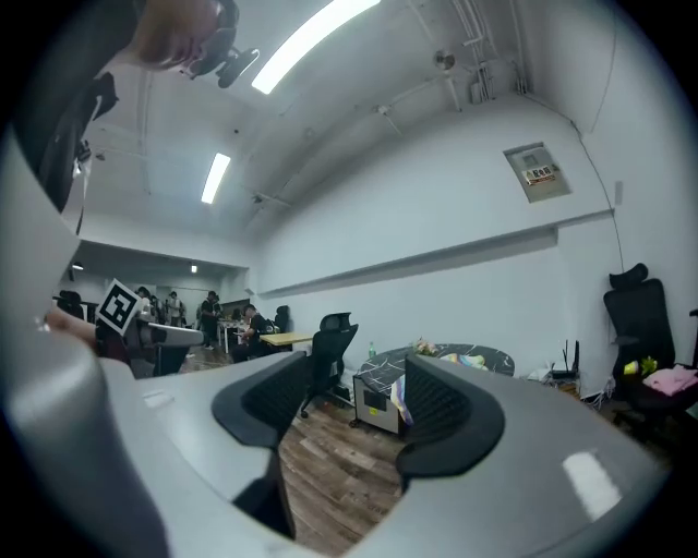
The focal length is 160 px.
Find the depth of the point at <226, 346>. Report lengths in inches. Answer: Around 127.7 inches.
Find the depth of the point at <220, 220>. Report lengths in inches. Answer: Around 124.6 inches.
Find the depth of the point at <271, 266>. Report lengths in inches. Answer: Around 128.3 inches.
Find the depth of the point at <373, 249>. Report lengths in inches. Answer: Around 67.9 inches.
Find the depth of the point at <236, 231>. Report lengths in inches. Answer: Around 136.3 inches.
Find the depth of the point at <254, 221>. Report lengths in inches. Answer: Around 135.5 inches.
